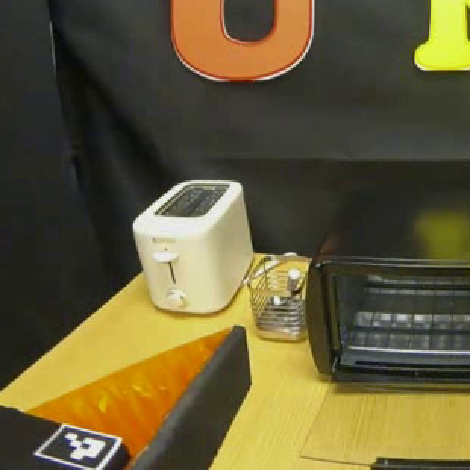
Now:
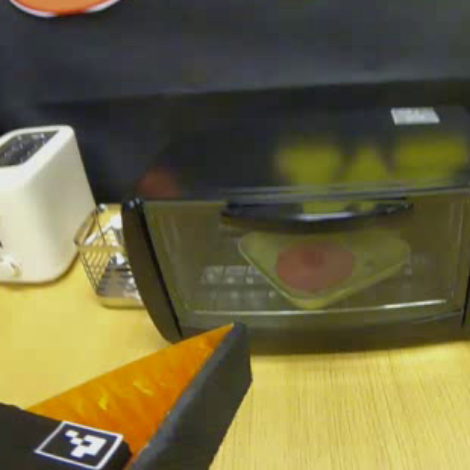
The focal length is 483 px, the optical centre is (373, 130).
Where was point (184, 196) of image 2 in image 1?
[345, 254]
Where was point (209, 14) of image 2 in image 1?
[367, 90]
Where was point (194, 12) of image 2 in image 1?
[354, 88]
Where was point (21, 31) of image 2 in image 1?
[194, 92]
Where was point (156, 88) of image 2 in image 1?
[318, 152]
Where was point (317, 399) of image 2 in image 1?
[436, 425]
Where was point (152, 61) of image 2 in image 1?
[315, 128]
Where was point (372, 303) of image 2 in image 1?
out of view
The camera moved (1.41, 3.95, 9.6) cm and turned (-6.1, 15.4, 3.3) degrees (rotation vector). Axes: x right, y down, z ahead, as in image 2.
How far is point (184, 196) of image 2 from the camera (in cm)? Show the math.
In image 1: (345, 254)
Lens distortion: too large to triangulate
Estimated depth ≈ 32.5 cm
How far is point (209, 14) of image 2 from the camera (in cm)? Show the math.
In image 1: (367, 90)
Lens distortion: too large to triangulate
Estimated depth ≈ 65.0 cm
